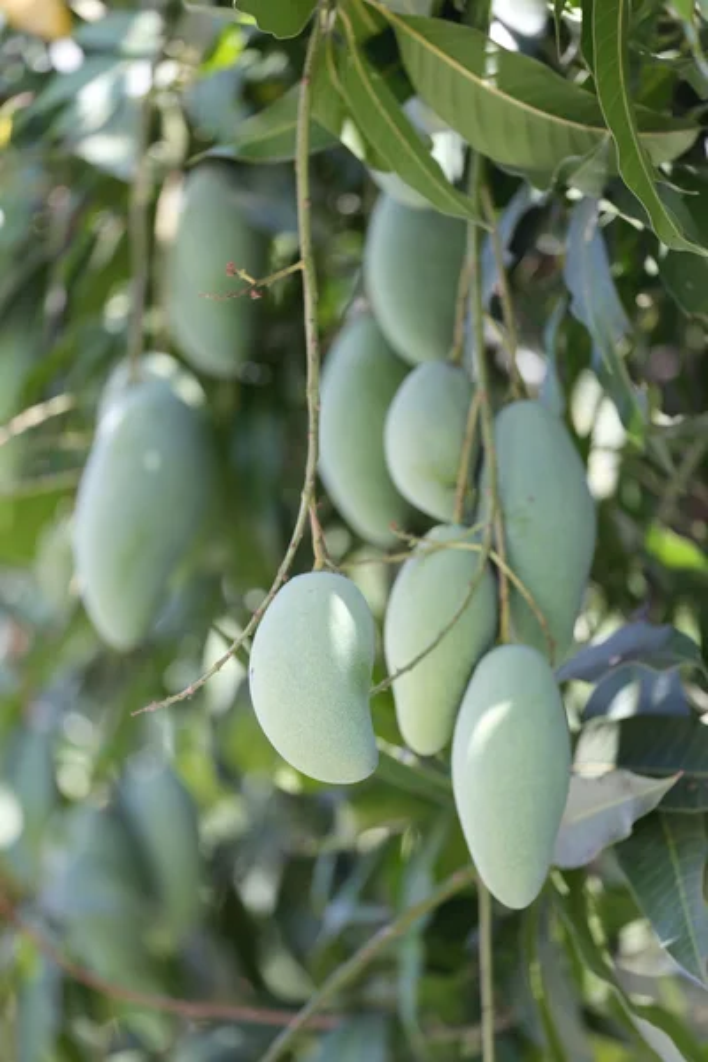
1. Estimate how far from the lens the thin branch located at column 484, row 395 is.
It's about 0.968 metres away.
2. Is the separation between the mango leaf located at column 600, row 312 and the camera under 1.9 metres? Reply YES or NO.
YES
